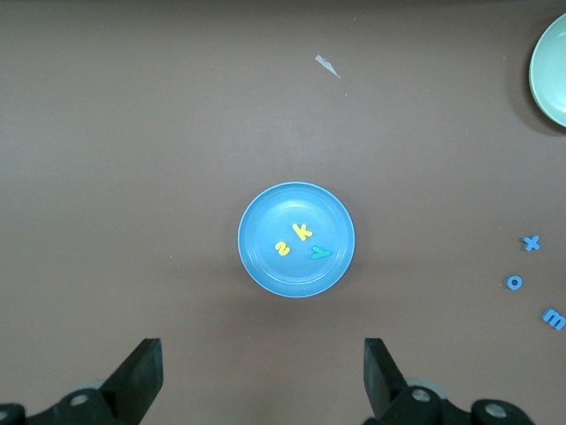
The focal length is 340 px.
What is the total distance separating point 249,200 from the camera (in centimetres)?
60.0

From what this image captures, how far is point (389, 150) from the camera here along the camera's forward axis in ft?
1.93

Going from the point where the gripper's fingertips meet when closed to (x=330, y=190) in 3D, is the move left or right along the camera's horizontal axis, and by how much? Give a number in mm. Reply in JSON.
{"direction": "right", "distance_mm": 87}

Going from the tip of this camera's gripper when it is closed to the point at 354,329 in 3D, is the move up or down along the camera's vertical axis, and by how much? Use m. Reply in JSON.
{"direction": "down", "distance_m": 0.141}

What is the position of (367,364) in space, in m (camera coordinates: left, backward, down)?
(-0.034, -0.142, 0.062)

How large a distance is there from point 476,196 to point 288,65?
39.3 cm

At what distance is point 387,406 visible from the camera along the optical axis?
0.369 feet

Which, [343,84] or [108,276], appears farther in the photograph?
[108,276]

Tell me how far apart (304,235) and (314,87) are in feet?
0.83

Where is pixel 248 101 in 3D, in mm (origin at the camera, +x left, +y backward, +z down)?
(63, -587, -197)

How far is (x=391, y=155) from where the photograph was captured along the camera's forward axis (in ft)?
1.93

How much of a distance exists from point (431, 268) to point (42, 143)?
2.368 ft

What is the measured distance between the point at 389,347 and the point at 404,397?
0.56 meters

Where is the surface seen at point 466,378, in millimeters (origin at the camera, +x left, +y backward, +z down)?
(-326, -613, 292)

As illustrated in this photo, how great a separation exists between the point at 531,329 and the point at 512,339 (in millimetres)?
36

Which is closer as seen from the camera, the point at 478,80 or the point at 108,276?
the point at 478,80

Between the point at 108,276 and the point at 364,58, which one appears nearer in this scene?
the point at 364,58

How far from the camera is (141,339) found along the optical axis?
0.62 m

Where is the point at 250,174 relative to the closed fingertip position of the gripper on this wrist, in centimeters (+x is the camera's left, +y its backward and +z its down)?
(5.1, -43.3, -13.4)

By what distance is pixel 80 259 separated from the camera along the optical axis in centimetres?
61.7

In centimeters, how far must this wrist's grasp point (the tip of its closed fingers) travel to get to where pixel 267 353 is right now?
49.3

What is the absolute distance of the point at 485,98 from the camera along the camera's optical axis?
1.889 feet

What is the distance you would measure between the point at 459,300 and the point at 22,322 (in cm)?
79.7

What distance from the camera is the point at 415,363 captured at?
613 mm

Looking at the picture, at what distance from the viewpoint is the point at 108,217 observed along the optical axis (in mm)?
610
